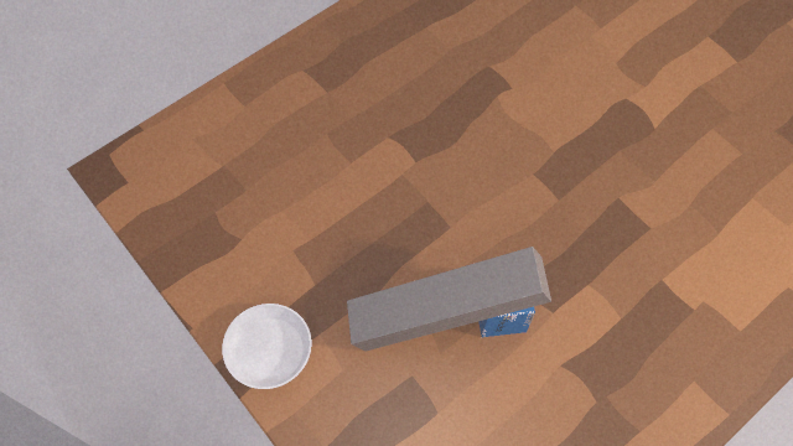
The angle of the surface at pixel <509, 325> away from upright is 0 deg.
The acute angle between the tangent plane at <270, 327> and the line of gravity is 90 deg.
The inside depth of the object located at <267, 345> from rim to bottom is 0.019 metres.
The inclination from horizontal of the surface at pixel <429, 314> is 25 deg.
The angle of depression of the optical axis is 63 deg.
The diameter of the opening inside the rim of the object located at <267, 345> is 0.093 metres.
